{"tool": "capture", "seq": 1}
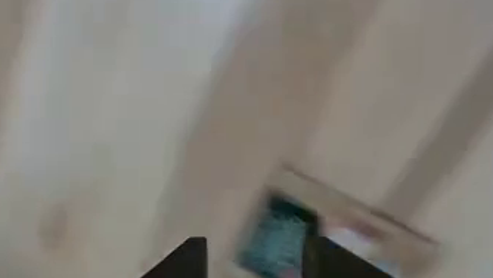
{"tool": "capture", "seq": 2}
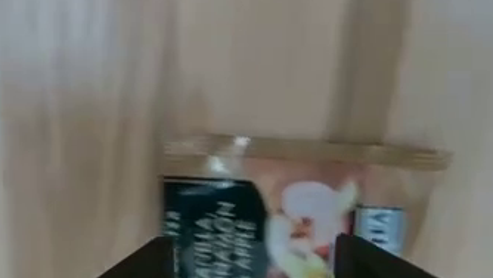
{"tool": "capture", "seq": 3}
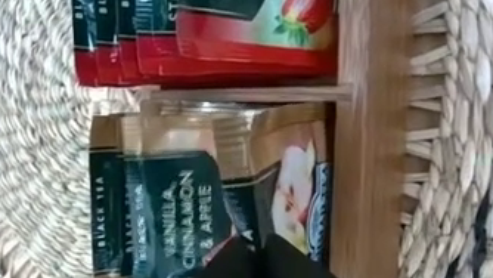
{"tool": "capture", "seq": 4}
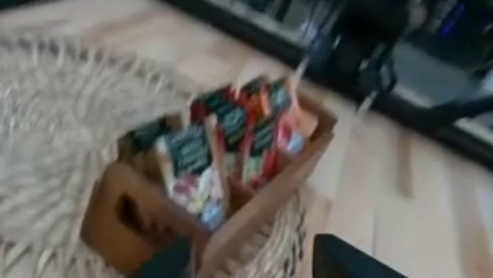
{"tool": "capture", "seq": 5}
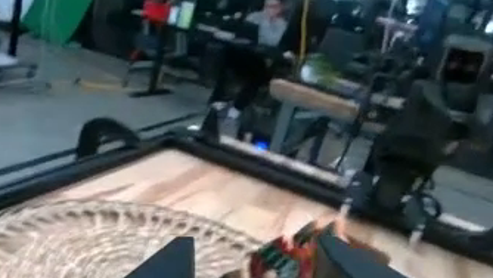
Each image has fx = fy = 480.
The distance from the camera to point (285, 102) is 2.001 m.
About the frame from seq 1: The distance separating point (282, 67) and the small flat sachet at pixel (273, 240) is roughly 0.082 m.
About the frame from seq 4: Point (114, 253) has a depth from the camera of 0.276 m.
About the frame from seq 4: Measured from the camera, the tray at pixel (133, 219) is 0.268 m away.
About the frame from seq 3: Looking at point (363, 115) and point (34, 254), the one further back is point (34, 254).
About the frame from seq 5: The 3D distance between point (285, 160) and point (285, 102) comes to 1.154 m.
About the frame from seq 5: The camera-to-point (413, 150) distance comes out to 0.700 m.
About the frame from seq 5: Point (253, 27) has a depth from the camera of 3.713 m.
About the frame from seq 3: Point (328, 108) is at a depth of 0.146 m.
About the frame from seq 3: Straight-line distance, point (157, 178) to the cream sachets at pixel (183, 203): 0.010 m.
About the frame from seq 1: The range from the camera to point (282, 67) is 0.206 m.
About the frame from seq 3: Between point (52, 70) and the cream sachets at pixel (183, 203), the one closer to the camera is the cream sachets at pixel (183, 203).
